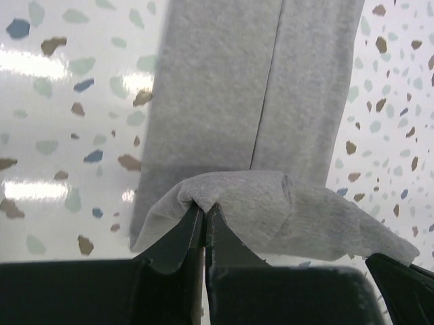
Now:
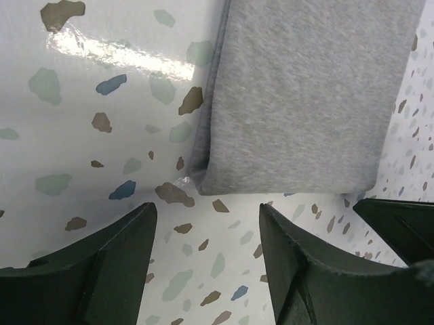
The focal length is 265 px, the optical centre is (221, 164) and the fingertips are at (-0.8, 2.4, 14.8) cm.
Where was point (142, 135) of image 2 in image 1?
[106, 119]
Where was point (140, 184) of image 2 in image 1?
[106, 153]
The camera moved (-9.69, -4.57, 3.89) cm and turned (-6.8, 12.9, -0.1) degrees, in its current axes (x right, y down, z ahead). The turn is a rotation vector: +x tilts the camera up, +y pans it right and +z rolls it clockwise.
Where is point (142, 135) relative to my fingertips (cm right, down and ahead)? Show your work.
In image 1: (106, 119)
Lens distortion: small
Corrected for the turn = (106, 119) rotated by (6.8, -12.9, 0.1) degrees = (21, 76)
Disparity in x = 21 - 142 = -121 px
Pixels from centre = 21 - 221 = -200 px
Depth = (focal length × move right - pixels from centre × move ahead) / disparity = (265 × (-9.69) - (-200) × 3.89) / (-121) = (-2567.85 - (-778)) / (-121) = -1789.85 / (-121) = 14.8 cm
Right of the camera = (x - centre x) × depth / focal length = (142 - 221) × 14.8 / 265 = -4.4 cm
Down from the camera = (y - centre y) × depth / focal length = (135 - 164) × 14.8 / 265 = -1.6 cm
From the fingertips = (right, down, depth) - fingertips = (-4.4, -1.6, 14.8) - (-0.8, 2.4, 14.8) = (-3.6, -4.0, 0.0) cm
Between the fingers? no
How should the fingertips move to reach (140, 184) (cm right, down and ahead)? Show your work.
In image 1: (106, 153)
Lens distortion: small
Corrected for the turn = (106, 153) rotated by (6.8, -12.9, 0.1) degrees = (24, 117)
Disparity in x = 24 - 140 = -116 px
Pixels from centre = 24 - 221 = -197 px
Depth = (focal length × move right - pixels from centre × move ahead) / disparity = (265 × (-9.69) - (-197) × 3.89) / (-116) = (-2567.85 - (-766.33)) / (-116) = -1801.52 / (-116) = 15.5 cm
Right of the camera = (x - centre x) × depth / focal length = (140 - 221) × 15.5 / 265 = -4.7 cm
Down from the camera = (y - centre y) × depth / focal length = (184 - 164) × 15.5 / 265 = 1.2 cm
From the fingertips = (right, down, depth) - fingertips = (-4.7, 1.2, 15.5) - (-0.8, 2.4, 14.8) = (-3.9, -1.2, 0.7) cm
Between the fingers? maybe
